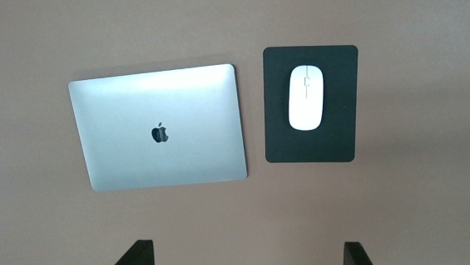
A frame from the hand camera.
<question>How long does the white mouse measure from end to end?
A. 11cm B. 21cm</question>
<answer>A. 11cm</answer>
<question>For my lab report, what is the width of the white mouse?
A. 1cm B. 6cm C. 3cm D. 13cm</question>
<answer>B. 6cm</answer>
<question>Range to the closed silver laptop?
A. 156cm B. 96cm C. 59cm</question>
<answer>C. 59cm</answer>
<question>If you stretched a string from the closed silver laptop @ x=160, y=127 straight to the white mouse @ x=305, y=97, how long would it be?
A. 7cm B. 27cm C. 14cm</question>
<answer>B. 27cm</answer>
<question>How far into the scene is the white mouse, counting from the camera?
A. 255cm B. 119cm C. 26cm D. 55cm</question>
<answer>D. 55cm</answer>
